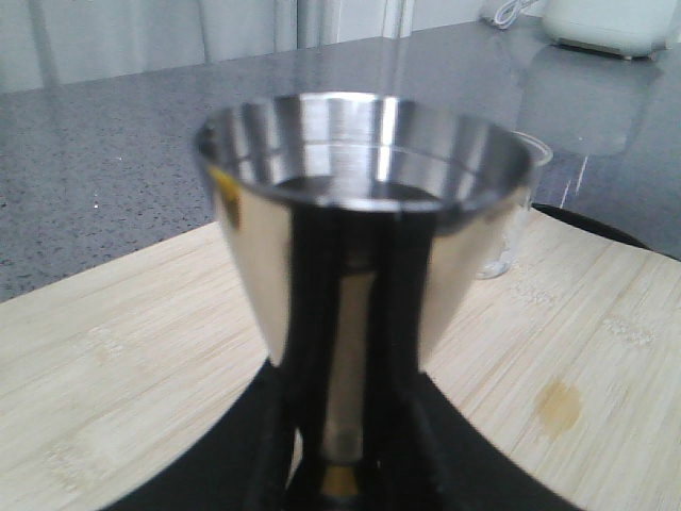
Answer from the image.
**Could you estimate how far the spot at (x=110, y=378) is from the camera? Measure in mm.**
approximately 178 millimeters

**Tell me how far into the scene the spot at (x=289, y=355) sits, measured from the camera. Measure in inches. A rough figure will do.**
approximately 3 inches

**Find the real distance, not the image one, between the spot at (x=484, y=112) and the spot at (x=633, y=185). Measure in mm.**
approximately 183 millimeters

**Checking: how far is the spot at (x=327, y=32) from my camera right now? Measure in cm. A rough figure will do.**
approximately 78 centimeters

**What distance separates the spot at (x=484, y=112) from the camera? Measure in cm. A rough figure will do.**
approximately 55 centimeters

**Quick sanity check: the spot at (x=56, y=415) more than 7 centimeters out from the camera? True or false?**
true

